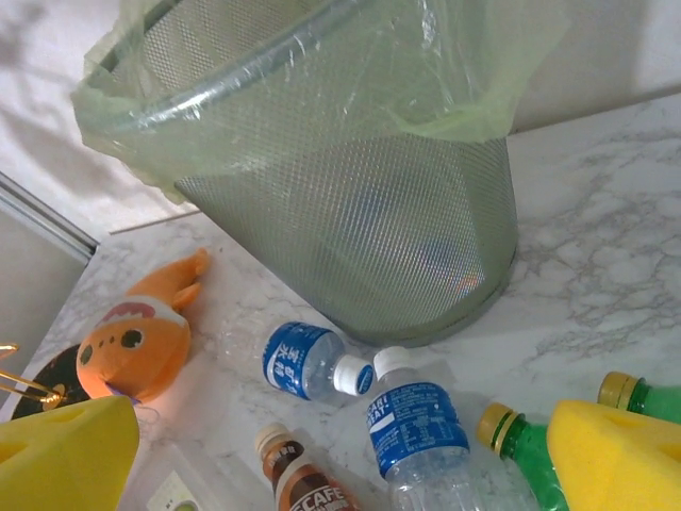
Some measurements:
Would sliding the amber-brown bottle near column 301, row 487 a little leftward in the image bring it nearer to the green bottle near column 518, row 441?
no
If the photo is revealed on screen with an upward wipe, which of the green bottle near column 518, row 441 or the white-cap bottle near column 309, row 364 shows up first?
the green bottle
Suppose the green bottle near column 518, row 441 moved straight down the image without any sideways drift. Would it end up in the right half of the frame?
yes
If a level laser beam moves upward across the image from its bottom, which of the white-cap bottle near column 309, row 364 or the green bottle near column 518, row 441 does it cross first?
the green bottle
